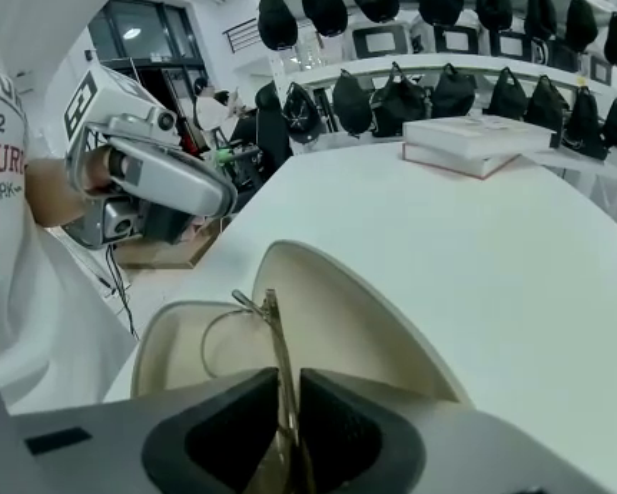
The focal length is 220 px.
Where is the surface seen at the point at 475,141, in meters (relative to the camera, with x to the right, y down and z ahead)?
(0.268, -0.171, 0.284)

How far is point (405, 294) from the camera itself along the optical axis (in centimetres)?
17.4

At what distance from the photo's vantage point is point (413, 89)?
28.49 inches

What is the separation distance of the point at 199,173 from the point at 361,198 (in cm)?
24.5

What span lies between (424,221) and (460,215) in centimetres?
5.0

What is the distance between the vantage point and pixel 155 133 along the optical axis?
0.539 feet

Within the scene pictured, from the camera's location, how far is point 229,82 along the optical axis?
477.3 centimetres

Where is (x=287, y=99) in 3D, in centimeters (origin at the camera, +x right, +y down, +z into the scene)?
(-8.5, -63.9, 83.9)

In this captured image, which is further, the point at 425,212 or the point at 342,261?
the point at 425,212

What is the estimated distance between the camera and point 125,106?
0.139 meters

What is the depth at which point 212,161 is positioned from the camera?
151.5 centimetres

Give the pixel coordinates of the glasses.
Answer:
[269, 344]

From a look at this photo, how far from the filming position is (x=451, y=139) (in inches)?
12.28

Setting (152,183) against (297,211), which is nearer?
(152,183)

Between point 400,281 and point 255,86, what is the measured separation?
21.583ft

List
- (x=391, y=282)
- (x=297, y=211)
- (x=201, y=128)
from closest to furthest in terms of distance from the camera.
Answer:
(x=391, y=282) → (x=297, y=211) → (x=201, y=128)

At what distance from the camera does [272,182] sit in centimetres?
47.2

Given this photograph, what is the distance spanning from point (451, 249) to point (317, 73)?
0.920 meters
